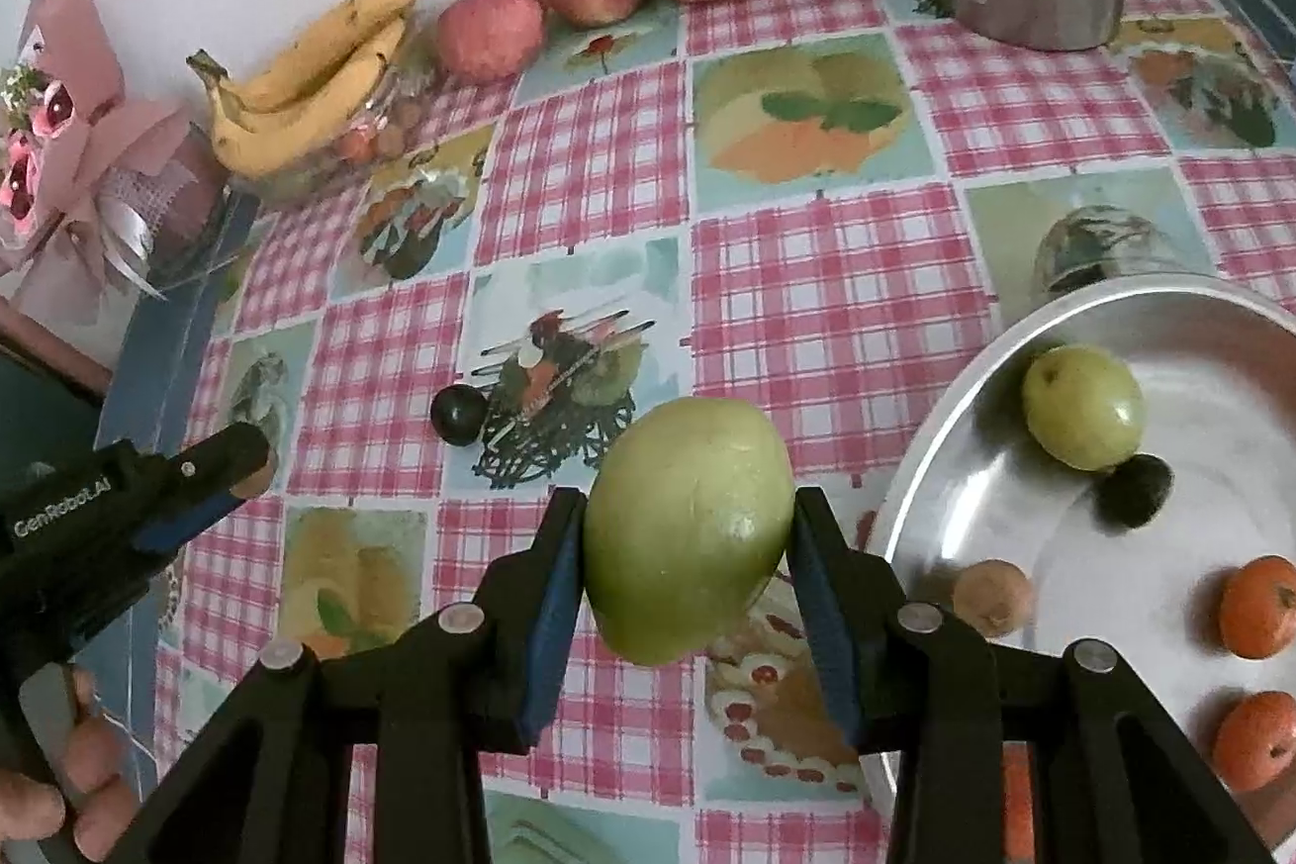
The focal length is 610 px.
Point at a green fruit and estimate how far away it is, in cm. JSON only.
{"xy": [693, 497], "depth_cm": 10.1}
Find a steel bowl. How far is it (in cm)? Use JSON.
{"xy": [968, 479], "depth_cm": 19.1}
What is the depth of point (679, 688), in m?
0.199
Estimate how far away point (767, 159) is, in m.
0.285
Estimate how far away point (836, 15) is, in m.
0.322
